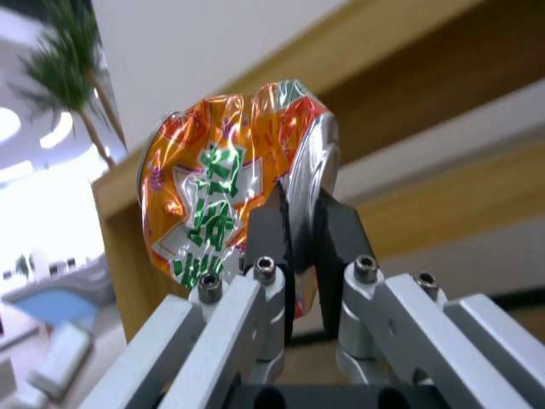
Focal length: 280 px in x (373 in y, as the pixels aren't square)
Q1. Compare the surface at [215, 78] with the surface at [272, 71]: which one is closer to the camera?
A1. The surface at [272, 71] is closer.

Q2. How far apart are the surface at [124, 248] and the surface at [447, 234] in real space, point to point (m)?
A2. About 0.877 m.

Q3. distance camera the surface at [114, 185]
In m, please.
A3. 0.769 m from the camera.

